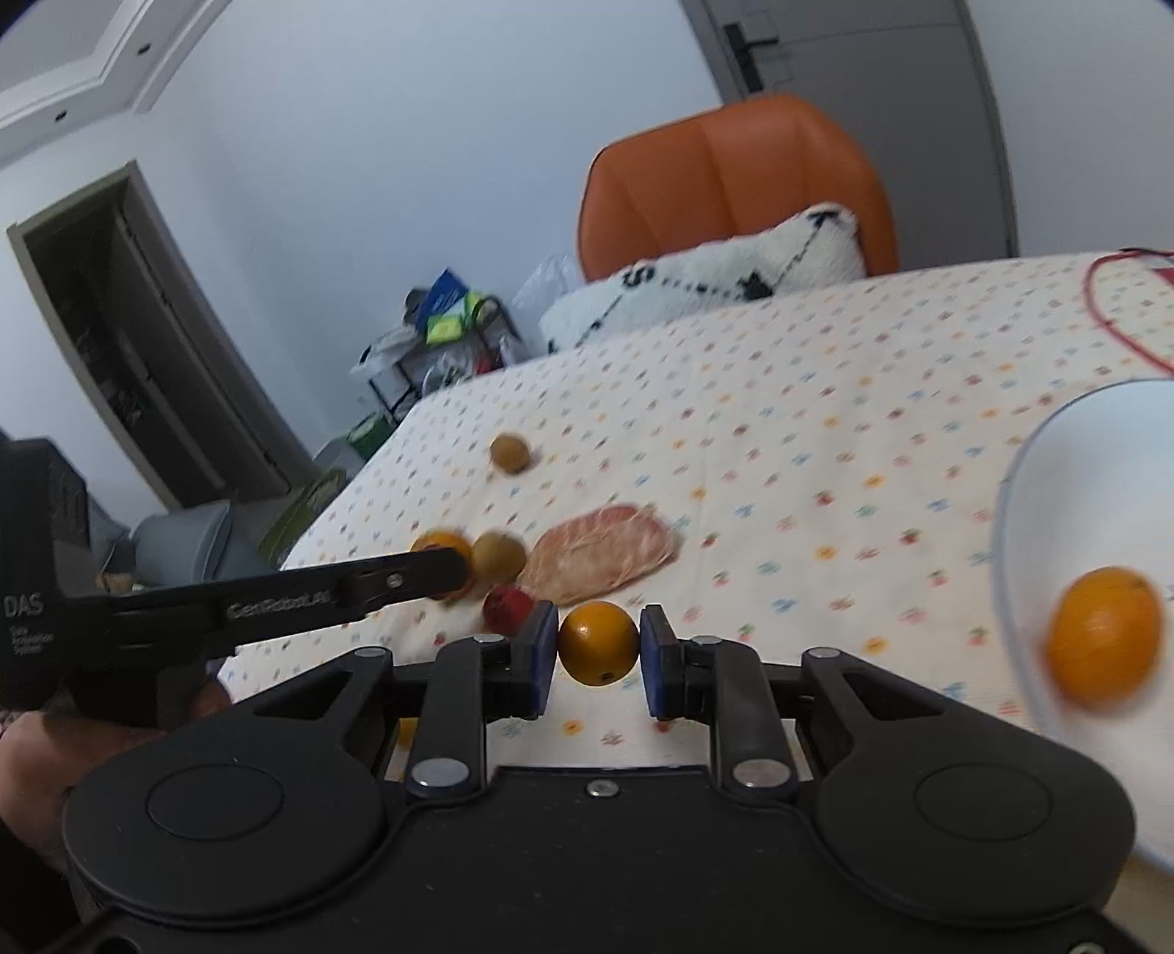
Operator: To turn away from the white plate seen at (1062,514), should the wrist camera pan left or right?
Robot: left
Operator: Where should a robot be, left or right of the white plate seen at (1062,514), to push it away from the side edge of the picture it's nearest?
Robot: right
